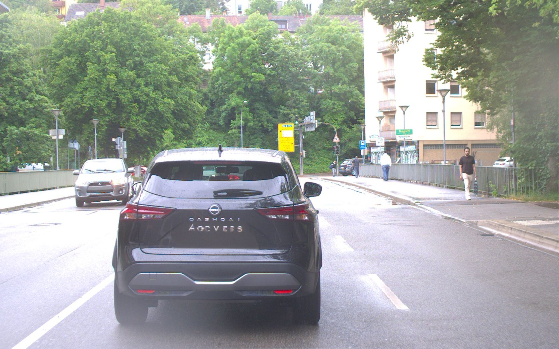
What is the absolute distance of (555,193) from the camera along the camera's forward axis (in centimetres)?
3068

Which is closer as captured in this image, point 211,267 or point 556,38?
point 211,267

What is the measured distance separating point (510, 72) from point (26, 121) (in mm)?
52366

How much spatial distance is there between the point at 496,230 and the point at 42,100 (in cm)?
6194

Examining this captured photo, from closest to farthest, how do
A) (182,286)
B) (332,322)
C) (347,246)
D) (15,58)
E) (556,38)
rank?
(182,286), (332,322), (347,246), (556,38), (15,58)

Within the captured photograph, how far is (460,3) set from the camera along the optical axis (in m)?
35.1

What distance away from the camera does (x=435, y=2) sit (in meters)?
31.5

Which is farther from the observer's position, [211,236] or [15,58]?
[15,58]

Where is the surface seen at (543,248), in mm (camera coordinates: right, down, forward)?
(4464, 1293, 16755)

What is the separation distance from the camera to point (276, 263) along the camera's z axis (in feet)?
26.2

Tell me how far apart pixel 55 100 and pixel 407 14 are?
4682 cm

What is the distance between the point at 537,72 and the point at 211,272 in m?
25.2

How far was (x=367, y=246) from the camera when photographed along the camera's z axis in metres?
17.3

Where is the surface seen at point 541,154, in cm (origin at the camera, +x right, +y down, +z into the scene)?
(829, -51, 3133)

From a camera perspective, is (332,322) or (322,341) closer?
(322,341)

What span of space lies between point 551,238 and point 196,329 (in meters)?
10.1

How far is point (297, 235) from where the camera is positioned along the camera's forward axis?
8007 mm

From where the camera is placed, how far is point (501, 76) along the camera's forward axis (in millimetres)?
31547

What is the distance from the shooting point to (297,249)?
26.1 feet

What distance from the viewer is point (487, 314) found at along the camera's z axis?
974 cm

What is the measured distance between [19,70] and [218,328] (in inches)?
2886

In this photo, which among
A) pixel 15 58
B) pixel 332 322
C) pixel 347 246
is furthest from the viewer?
pixel 15 58

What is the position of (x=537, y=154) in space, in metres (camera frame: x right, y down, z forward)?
(8.17, -0.50, 31.35)
